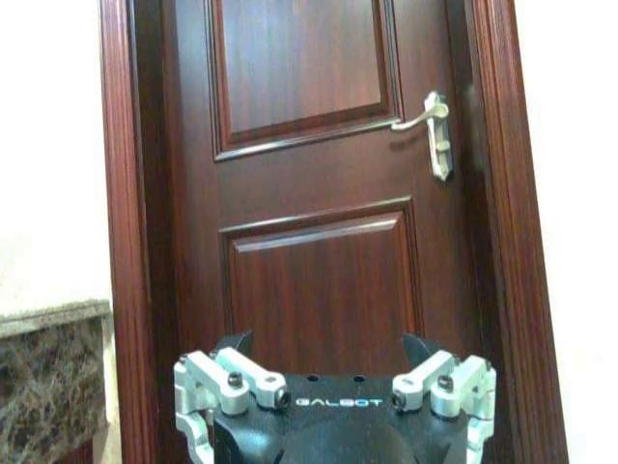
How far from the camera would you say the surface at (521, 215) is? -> I'd estimate 55.1 centimetres.
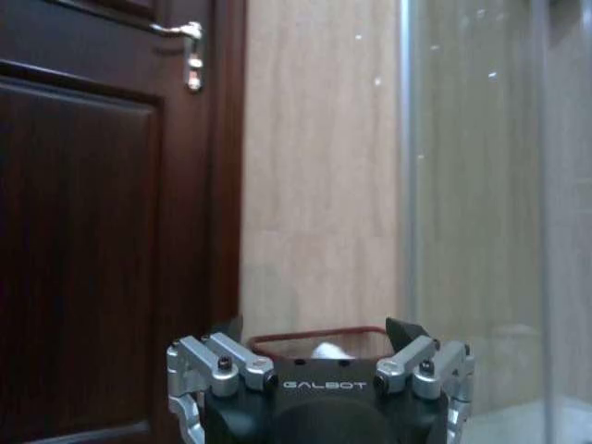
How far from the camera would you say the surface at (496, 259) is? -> I'd estimate 70.2 centimetres.
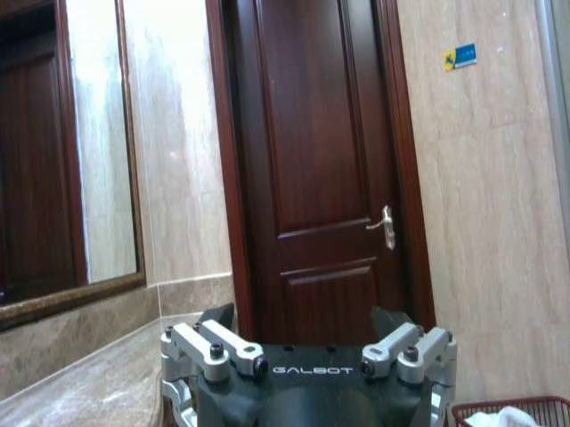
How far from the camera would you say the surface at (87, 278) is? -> I'd estimate 138.5 centimetres.
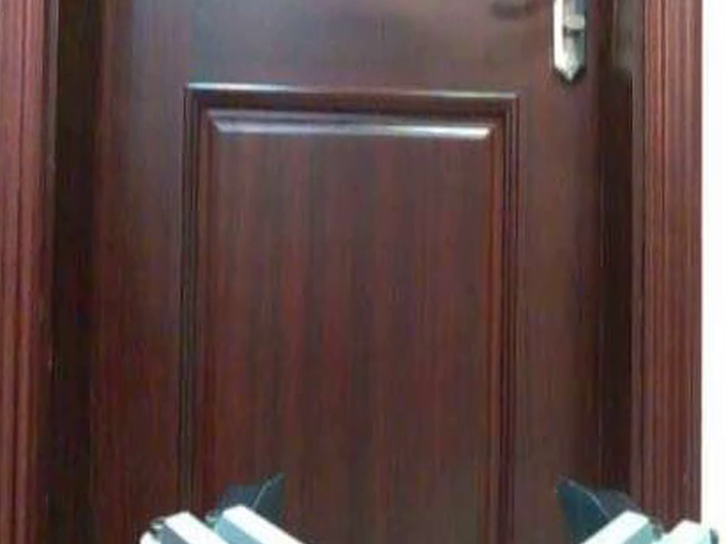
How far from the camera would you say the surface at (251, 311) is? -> I'd estimate 77.6 centimetres.
